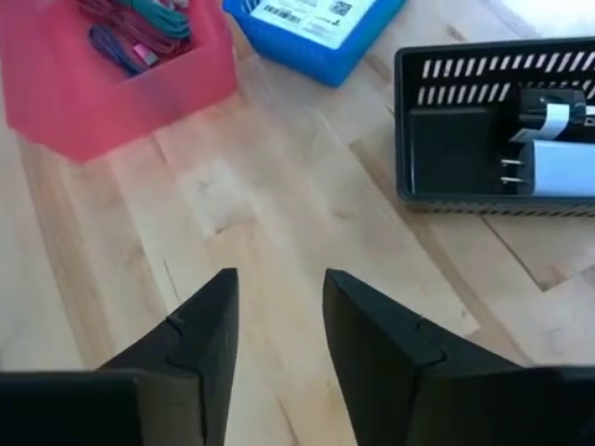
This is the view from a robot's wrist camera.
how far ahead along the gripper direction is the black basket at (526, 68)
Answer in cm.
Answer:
Approximately 18.5 centimetres.
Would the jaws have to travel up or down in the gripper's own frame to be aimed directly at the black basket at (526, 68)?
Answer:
Up.
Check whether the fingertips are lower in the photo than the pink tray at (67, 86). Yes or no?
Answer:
Yes.
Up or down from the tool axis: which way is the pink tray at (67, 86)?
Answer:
Up.
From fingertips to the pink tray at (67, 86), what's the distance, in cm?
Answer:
Approximately 38.4 centimetres.
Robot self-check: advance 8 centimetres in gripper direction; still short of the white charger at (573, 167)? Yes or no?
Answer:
Yes.
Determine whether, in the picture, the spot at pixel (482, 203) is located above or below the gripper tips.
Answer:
Above.
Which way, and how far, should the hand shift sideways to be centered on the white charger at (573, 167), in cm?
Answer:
18.3 centimetres right.
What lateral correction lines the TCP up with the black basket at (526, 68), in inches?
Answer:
6.7 inches right.
